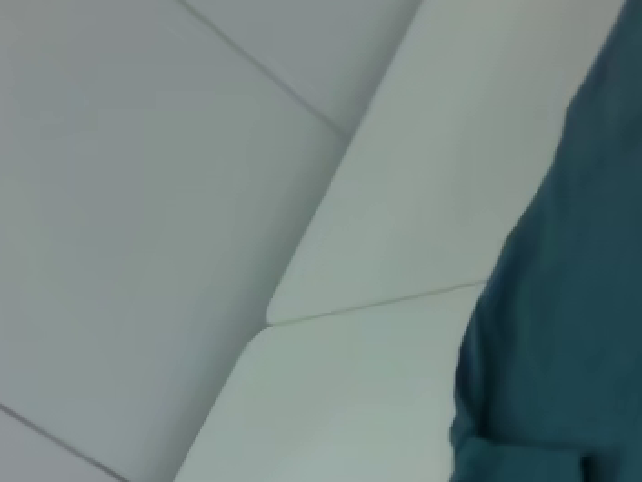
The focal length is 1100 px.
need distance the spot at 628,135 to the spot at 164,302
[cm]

46.4 centimetres

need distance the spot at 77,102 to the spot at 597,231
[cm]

50.9 centimetres

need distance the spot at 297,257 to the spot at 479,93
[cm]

21.6 centimetres

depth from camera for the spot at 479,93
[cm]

86.7 centimetres

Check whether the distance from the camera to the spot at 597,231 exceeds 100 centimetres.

no

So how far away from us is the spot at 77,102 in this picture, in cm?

95.8 centimetres

